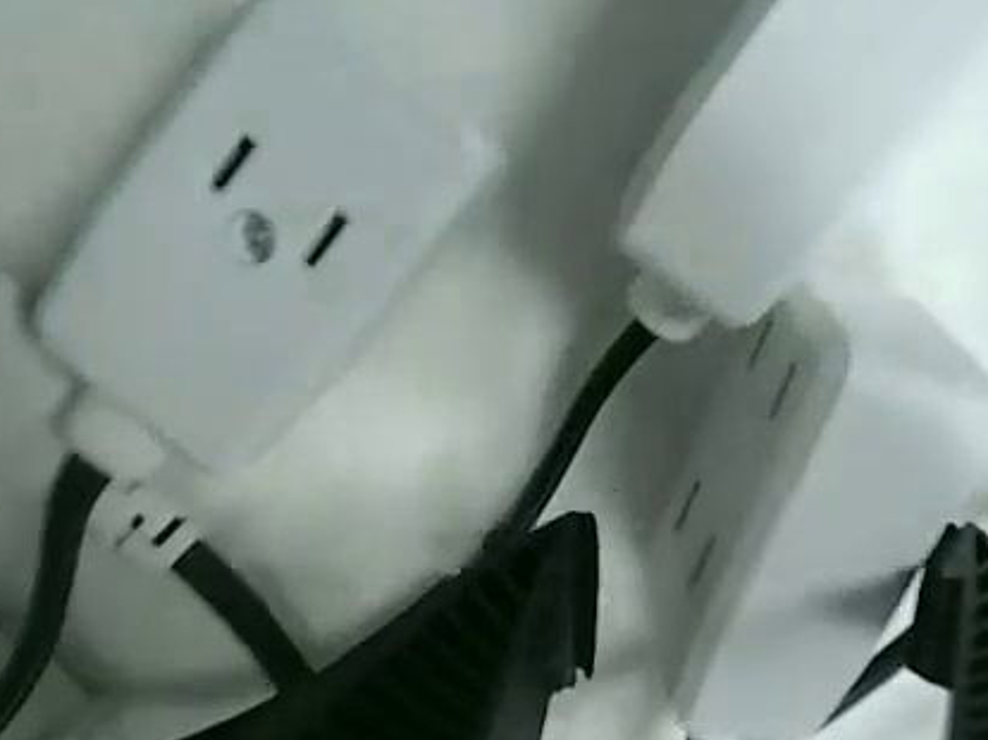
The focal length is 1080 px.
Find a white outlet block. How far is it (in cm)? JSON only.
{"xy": [850, 433], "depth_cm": 11.1}
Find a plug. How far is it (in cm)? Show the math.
Pixel: (261, 230)
Opposite edges: (129, 165), (357, 349)
Span in the image = √((357 - 129)² + (349 - 165)²) = 293 px
Actual span ≈ 3.0 cm
Distance from the camera = focal length · actual span / span in the image = 1080 · 3.0 / 293 = 11.1 cm
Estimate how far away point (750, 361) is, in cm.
12.6
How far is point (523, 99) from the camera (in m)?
0.131
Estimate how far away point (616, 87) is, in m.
0.130
